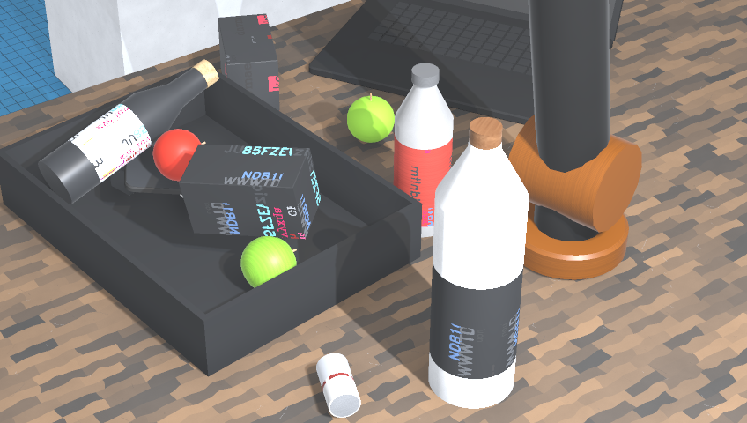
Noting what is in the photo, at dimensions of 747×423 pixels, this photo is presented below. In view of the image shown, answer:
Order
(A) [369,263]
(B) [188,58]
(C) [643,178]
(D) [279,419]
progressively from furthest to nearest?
(B) [188,58], (C) [643,178], (A) [369,263], (D) [279,419]

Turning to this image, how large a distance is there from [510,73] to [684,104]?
22.9 cm

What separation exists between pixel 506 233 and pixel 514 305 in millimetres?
98

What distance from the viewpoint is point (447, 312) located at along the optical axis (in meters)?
1.504

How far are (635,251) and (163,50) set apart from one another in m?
1.570

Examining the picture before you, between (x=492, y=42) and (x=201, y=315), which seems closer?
(x=201, y=315)

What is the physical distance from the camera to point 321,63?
2073 mm

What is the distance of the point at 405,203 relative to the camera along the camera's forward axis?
1.726 m

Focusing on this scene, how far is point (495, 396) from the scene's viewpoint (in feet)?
5.126

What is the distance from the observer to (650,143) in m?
1.948

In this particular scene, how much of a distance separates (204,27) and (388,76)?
1174 millimetres

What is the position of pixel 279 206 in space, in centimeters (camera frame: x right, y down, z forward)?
(-10.0, -0.5, 165.6)

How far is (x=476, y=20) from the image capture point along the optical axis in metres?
2.166

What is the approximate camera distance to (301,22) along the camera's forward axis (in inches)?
86.02

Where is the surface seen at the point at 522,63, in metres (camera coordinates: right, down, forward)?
(0.199, -0.197, 2.074)

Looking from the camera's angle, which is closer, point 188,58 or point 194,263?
point 194,263

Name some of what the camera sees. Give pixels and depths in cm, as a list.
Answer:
- bottle (477, 272): 146.0 cm

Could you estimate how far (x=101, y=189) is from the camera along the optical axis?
1.857m
